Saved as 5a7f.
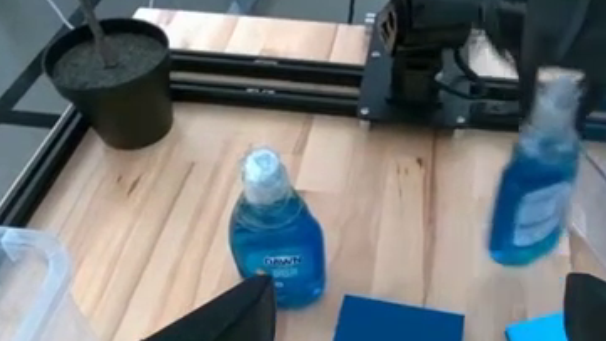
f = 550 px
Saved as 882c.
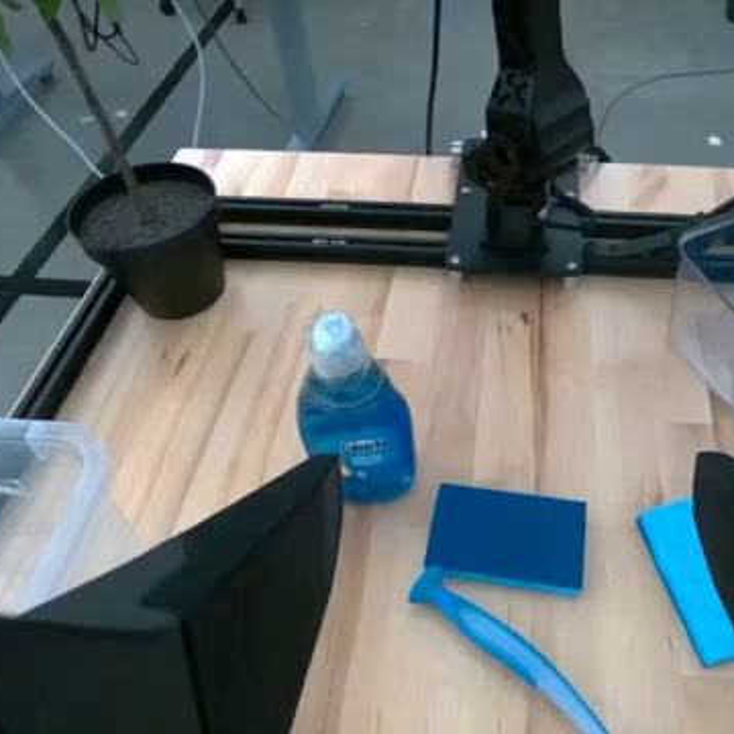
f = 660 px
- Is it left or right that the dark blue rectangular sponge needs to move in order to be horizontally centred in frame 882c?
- left
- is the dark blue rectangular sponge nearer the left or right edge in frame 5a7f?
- right
